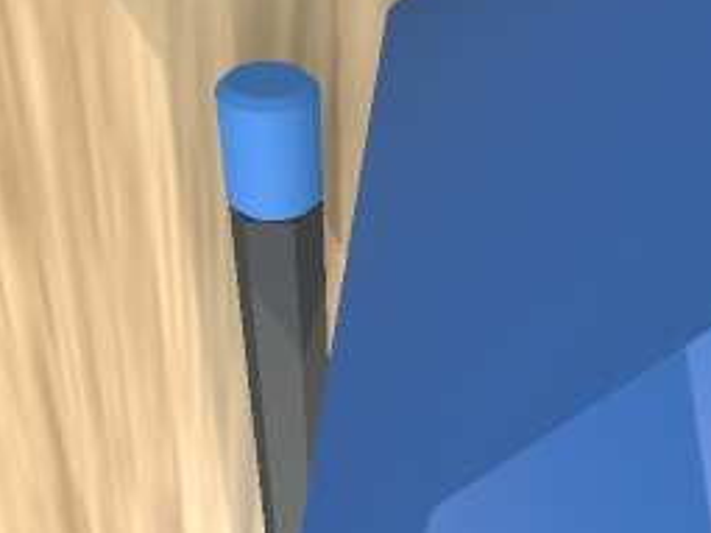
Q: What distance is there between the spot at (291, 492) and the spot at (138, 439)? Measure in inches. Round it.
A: 1 inch.
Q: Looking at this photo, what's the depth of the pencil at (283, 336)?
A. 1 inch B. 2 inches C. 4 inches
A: C
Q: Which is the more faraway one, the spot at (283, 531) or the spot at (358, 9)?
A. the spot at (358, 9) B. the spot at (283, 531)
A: B
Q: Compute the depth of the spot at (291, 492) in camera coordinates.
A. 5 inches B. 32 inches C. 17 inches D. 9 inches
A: A
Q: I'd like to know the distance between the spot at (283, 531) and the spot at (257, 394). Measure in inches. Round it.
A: 1 inch.
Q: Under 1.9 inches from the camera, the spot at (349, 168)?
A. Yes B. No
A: B
